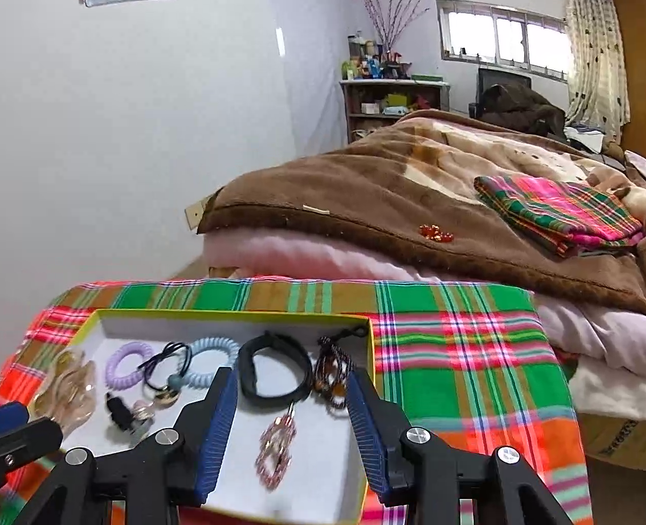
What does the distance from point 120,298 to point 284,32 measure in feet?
5.532

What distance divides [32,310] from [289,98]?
1.540m

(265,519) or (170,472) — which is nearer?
(170,472)

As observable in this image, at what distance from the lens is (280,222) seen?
0.441m

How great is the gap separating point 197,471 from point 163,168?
114.8cm

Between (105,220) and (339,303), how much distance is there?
905 millimetres

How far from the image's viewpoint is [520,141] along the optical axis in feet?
3.957

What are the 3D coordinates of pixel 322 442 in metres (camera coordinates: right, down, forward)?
(0.002, 0.116, 0.180)

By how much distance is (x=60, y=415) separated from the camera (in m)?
0.164

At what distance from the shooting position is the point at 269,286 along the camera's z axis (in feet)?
1.046

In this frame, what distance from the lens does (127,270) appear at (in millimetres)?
932

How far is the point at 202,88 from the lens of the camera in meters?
1.051

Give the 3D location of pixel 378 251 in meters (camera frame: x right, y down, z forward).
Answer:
(0.074, -0.015, 0.412)

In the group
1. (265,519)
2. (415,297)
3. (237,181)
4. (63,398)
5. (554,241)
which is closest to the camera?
(265,519)

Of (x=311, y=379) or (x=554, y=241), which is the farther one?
(x=554, y=241)

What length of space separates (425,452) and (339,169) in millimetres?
536

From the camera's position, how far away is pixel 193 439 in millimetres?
71

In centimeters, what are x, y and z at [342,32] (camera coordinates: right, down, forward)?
(20.0, -172.4, 188.9)

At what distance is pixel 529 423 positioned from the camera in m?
0.169

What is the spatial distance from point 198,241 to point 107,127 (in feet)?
1.959

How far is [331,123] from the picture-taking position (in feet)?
6.489

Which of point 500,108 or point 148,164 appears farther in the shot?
point 500,108

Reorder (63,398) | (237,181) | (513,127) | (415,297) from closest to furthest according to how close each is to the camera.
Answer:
(63,398) → (415,297) → (237,181) → (513,127)
